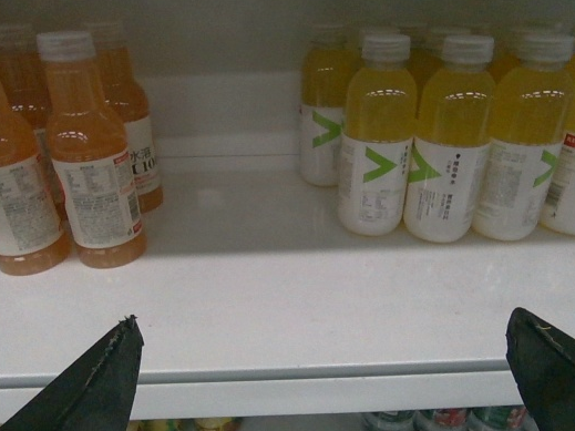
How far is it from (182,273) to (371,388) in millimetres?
193

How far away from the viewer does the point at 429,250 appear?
0.425m

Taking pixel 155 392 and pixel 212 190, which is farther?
pixel 212 190

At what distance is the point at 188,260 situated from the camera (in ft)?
1.354

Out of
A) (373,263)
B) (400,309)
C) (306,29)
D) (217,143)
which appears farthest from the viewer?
(217,143)

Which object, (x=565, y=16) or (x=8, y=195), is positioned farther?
(x=565, y=16)

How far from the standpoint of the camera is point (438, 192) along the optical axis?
40.4 centimetres

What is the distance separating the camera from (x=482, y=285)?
37.7cm

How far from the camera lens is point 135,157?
18.31 inches

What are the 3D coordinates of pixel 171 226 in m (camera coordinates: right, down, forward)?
(-0.123, 0.012, 0.471)

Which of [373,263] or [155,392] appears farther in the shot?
[373,263]

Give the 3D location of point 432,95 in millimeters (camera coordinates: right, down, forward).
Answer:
(124, -102, 387)

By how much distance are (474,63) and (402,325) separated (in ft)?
0.724

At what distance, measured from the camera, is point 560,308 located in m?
0.351

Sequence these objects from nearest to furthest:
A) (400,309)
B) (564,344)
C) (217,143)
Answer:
1. (564,344)
2. (400,309)
3. (217,143)

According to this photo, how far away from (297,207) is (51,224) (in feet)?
0.817

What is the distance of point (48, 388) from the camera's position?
7.4cm

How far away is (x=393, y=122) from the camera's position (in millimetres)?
392

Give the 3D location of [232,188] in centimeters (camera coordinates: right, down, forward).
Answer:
(-6.8, -3.2, 55.0)

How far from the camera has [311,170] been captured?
1.771ft

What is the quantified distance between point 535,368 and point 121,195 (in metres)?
0.354

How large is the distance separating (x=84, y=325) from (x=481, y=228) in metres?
0.369

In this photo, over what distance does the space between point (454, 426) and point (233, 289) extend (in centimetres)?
33.4
